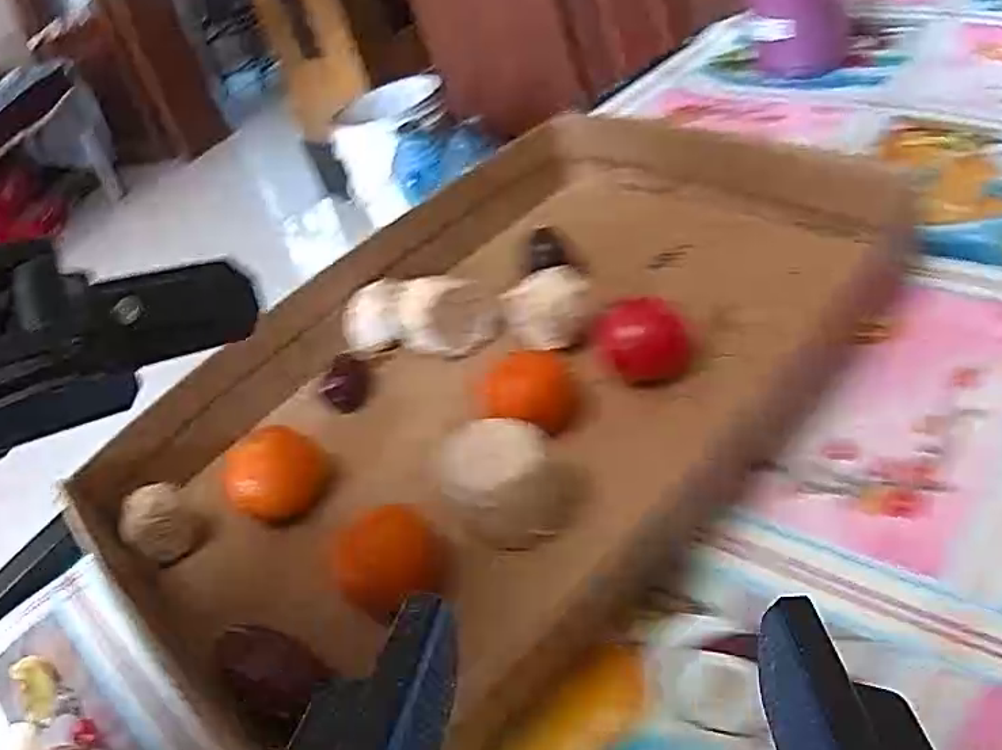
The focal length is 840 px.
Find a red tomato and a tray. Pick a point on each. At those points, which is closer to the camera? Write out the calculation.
Red tomato: at (641, 339), depth ≈ 27.9 cm
Tray: at (777, 248), depth ≈ 34.0 cm
Depths: 27.9 < 34.0
Closer to the camera: red tomato
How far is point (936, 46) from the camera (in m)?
0.482
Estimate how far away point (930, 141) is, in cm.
39.1
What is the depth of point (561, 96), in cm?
158.7
